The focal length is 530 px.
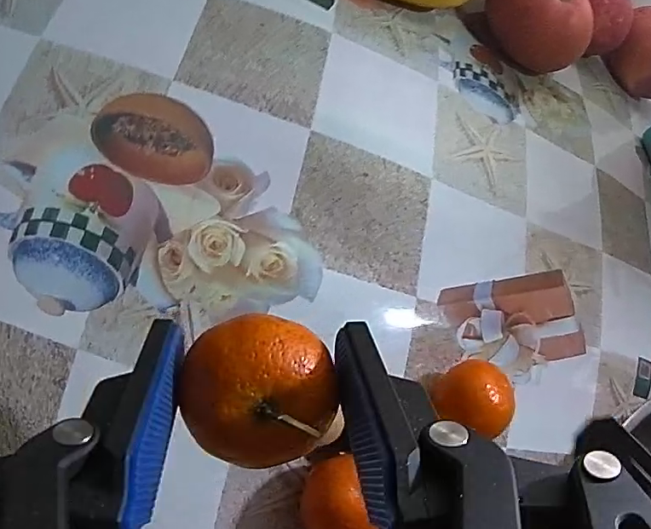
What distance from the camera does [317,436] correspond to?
0.111 meters

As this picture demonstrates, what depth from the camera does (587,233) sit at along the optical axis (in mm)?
297

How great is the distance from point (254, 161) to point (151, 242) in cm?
5.8

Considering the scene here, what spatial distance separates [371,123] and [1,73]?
176mm

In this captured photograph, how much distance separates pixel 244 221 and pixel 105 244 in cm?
5.8

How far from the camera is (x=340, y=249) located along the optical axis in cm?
22.9

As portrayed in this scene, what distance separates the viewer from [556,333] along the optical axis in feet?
0.879

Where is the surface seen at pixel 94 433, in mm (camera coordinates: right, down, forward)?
(-35, 27, 73)

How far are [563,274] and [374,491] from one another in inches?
9.40

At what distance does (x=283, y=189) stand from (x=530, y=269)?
14.3 cm

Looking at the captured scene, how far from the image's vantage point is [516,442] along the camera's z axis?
242 mm

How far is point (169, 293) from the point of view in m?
0.195

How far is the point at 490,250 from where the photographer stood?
0.263 m

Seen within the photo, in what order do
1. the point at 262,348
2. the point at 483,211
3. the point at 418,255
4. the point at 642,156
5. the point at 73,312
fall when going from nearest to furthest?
the point at 262,348, the point at 73,312, the point at 418,255, the point at 483,211, the point at 642,156

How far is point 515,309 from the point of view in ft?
0.853

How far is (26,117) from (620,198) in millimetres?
361

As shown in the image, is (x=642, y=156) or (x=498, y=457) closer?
(x=498, y=457)

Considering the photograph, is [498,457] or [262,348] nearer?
[498,457]

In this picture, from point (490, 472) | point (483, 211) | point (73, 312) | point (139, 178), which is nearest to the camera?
point (490, 472)

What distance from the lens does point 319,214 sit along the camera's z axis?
0.752 ft

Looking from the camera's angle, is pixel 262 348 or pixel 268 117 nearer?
pixel 262 348

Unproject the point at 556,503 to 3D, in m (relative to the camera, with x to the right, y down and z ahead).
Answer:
(0.037, 0.038, 0.070)

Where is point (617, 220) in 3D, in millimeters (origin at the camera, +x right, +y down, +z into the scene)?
(200, -23, 316)
